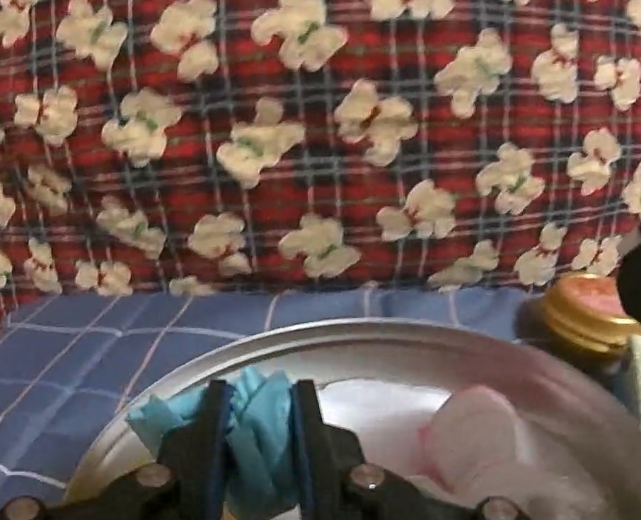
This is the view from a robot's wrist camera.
The image puts the spot at pixel (x=627, y=196) at a depth of 40.6 centimetres.
In this image, the depth of the spot at pixel (x=351, y=249) is roughly 41.7 centimetres.
The image puts the spot at pixel (x=447, y=284) at a depth of 44.2 centimetres.
When the spot at pixel (x=342, y=509) and the spot at pixel (x=576, y=286) are compared by camera distance, the farther is the spot at pixel (x=576, y=286).
The real-world distance between the spot at pixel (x=627, y=196) and the spot at pixel (x=351, y=249) is approximately 33.5 centimetres.
The depth of the spot at pixel (x=511, y=46) is 33.3 centimetres.
From the spot at pixel (x=342, y=509) to the spot at pixel (x=424, y=292) it is 38.2 centimetres.
Seen from the camera, the spot at pixel (x=424, y=292) lies at a depth of 43.7 centimetres.
